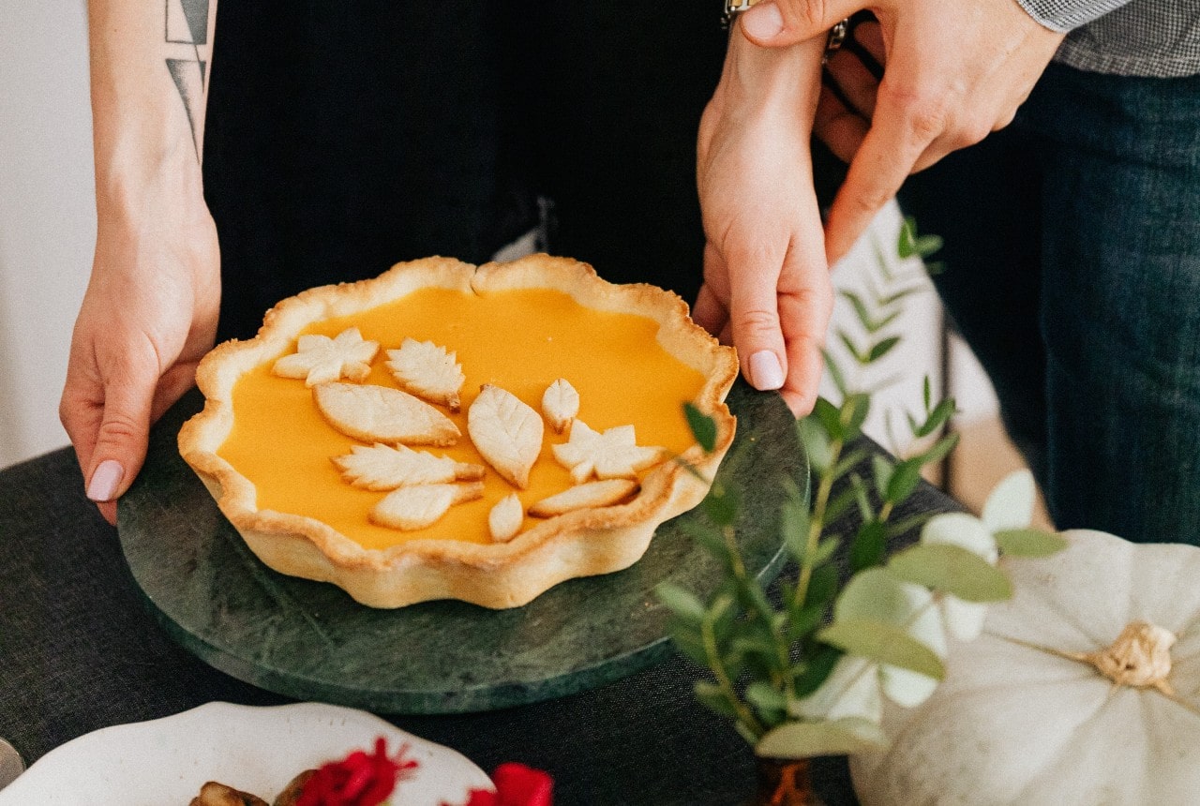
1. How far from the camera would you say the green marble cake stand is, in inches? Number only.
27.4
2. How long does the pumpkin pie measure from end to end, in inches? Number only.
10.1
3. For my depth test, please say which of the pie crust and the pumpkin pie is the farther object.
pumpkin pie
